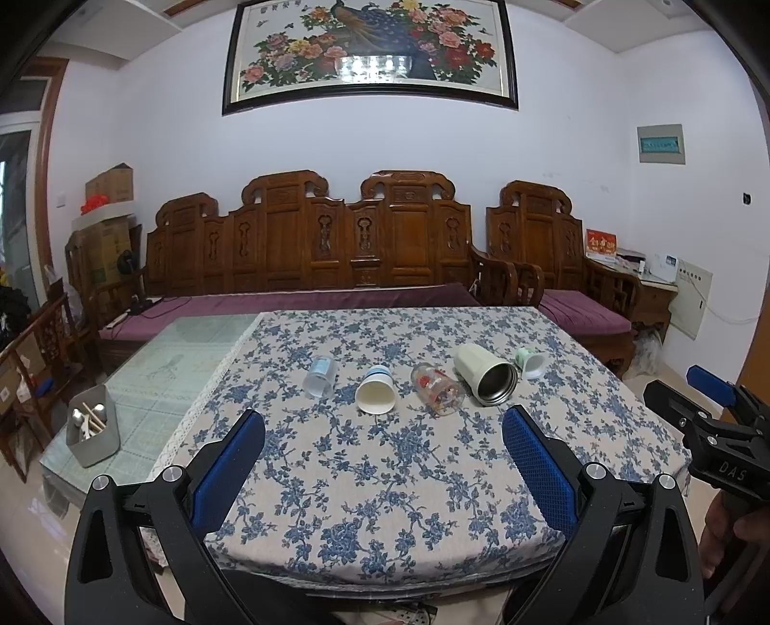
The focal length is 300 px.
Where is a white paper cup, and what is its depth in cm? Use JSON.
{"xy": [375, 393], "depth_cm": 51.0}
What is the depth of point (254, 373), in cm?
63.1
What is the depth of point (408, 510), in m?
0.335
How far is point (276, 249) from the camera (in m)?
1.561
